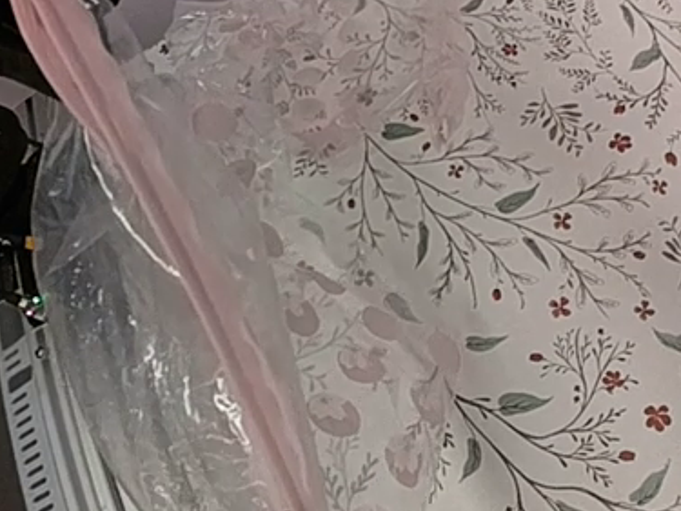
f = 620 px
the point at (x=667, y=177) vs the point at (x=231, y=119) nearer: point at (x=667, y=177)
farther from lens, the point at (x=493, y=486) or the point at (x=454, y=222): point at (x=454, y=222)
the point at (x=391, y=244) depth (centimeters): 42.9
